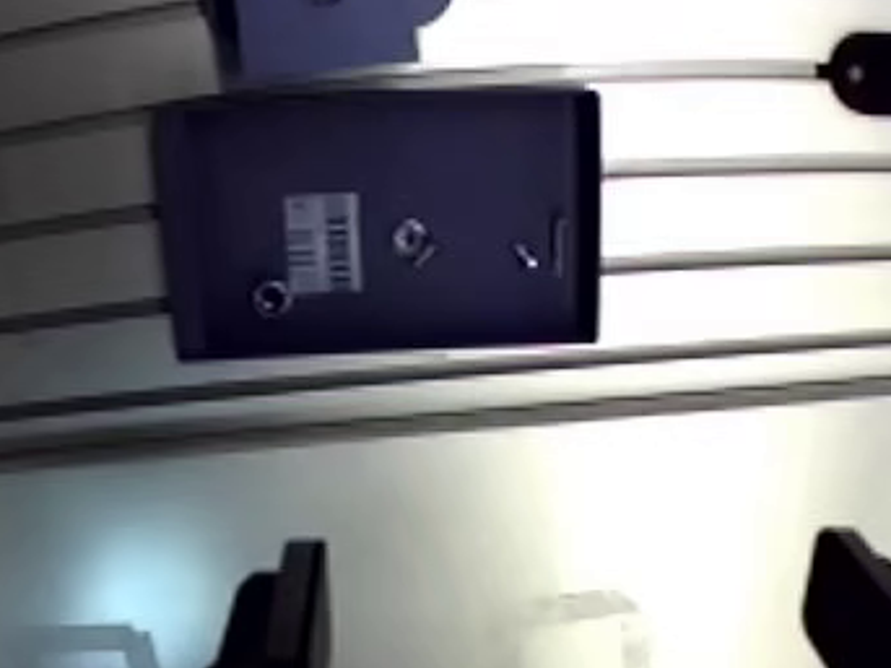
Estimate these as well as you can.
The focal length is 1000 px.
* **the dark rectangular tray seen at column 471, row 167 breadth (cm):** 12.9
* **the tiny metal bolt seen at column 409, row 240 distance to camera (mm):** 487
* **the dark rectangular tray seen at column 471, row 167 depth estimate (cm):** 47.3
